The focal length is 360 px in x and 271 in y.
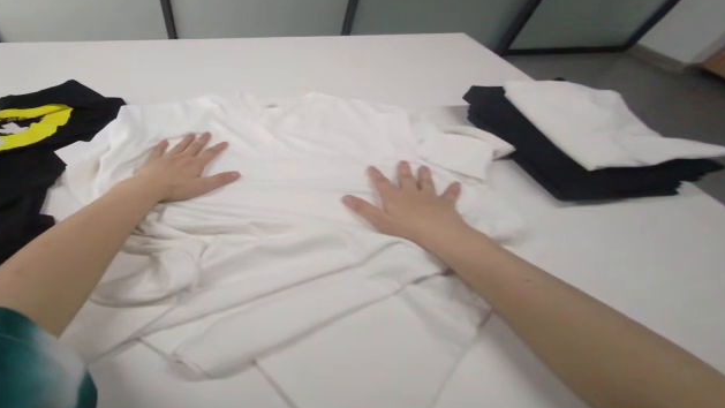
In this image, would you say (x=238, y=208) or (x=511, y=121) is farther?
(x=511, y=121)

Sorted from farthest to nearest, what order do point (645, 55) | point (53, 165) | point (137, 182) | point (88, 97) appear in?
point (645, 55) > point (88, 97) > point (53, 165) > point (137, 182)

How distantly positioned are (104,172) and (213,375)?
1.020ft

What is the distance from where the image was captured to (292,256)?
0.40 m

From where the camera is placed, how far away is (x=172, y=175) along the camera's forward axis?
0.41 m

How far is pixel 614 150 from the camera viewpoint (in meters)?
0.56

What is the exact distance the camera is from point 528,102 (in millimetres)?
600

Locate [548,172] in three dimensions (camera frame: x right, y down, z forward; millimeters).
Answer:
(231, -63, 568)

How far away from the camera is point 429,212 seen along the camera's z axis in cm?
46.9

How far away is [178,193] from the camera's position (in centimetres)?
41.7

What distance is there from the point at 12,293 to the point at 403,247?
0.36 m

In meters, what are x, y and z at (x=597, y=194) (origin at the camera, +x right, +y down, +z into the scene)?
(0.282, -0.029, 0.579)

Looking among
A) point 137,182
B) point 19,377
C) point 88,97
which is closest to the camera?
point 19,377

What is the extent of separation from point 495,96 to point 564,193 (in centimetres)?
21.4

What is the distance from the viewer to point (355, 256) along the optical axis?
422 mm

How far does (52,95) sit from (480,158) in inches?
29.08

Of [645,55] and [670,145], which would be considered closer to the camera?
[670,145]

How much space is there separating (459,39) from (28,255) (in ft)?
3.27

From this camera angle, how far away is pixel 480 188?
0.54 m

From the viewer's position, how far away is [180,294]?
0.34 m

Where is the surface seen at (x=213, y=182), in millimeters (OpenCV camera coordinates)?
(-192, -31, 449)

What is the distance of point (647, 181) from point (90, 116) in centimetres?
81.1
